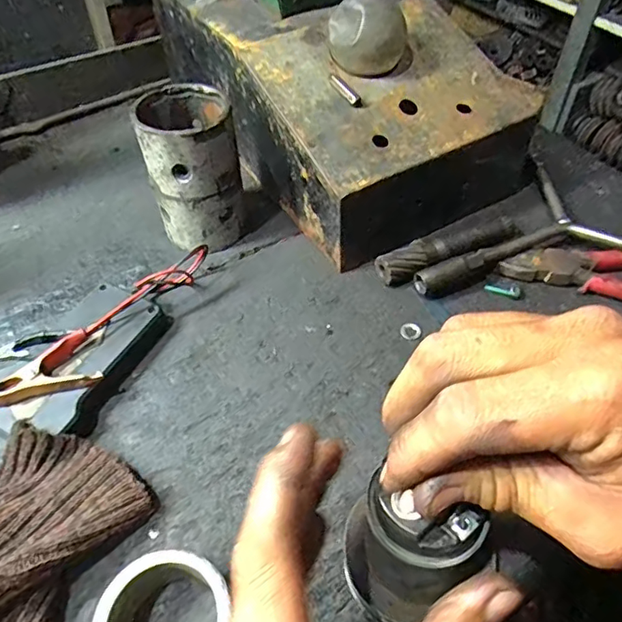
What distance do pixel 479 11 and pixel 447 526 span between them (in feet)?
5.551

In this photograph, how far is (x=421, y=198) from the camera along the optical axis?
436mm

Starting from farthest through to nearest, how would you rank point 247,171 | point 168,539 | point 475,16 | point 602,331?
point 475,16 > point 247,171 > point 168,539 > point 602,331

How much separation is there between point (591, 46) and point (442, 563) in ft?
4.264

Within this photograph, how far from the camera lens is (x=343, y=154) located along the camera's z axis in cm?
36.4

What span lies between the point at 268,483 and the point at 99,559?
0.161 metres

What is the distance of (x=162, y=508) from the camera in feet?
0.980

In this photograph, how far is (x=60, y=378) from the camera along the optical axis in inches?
12.44

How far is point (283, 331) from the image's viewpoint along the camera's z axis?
0.373m

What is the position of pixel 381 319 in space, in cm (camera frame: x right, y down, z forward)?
(5.0, 0.6, 37.6)

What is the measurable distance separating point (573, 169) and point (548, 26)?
1107 mm

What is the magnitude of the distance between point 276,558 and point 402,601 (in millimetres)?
112

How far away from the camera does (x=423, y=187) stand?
0.437 meters

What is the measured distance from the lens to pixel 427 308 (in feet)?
1.250

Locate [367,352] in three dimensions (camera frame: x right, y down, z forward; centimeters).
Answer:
(3.9, 2.8, 36.0)

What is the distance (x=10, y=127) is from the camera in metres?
0.547

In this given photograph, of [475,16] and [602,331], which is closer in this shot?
[602,331]

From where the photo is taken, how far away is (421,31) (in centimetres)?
42.7

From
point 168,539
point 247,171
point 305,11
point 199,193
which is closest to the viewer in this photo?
point 168,539

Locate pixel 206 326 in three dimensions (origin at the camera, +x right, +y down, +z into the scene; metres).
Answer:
(-0.073, 0.011, 0.373)

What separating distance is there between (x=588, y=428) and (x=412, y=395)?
5.4 centimetres

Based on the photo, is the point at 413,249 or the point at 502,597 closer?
the point at 502,597
